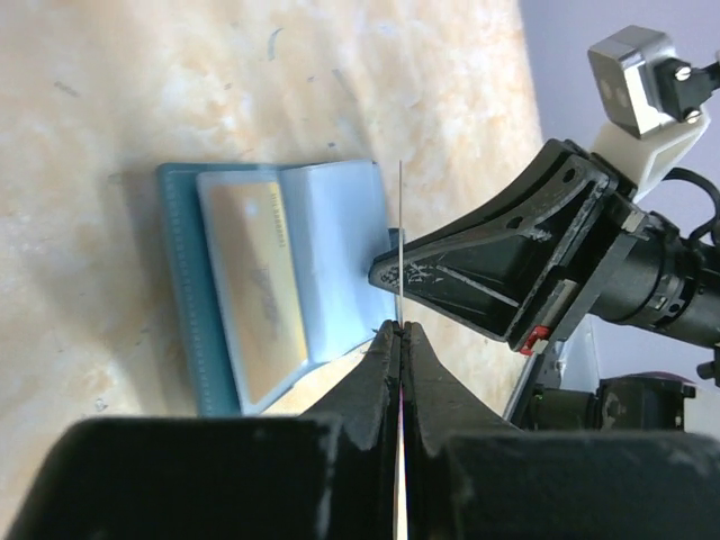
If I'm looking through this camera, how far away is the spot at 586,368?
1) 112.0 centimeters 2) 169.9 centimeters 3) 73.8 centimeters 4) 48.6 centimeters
3)
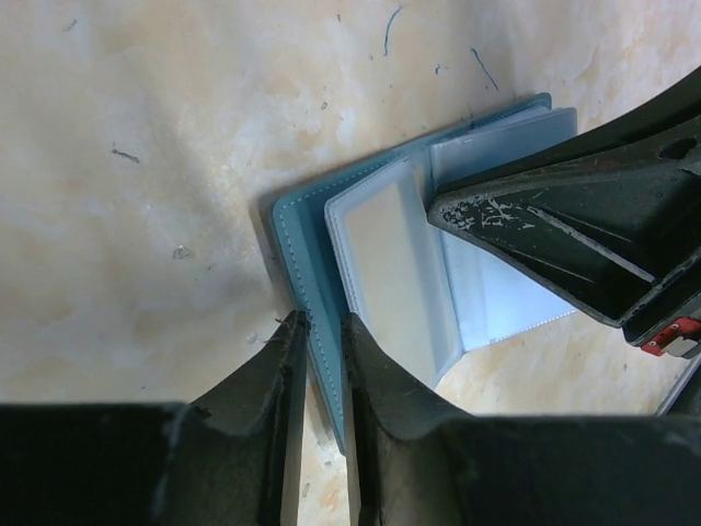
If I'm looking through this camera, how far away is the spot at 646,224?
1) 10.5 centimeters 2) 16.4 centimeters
2)
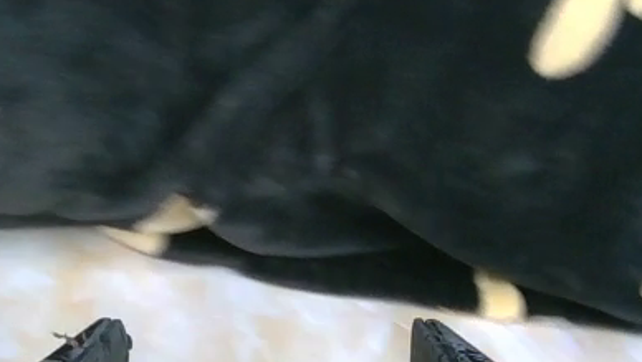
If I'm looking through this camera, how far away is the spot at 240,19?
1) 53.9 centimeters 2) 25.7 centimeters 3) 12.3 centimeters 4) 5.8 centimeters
2)
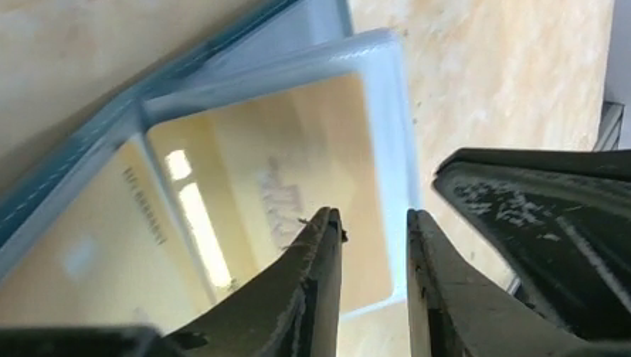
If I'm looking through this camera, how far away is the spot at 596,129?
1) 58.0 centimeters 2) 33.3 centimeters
1)
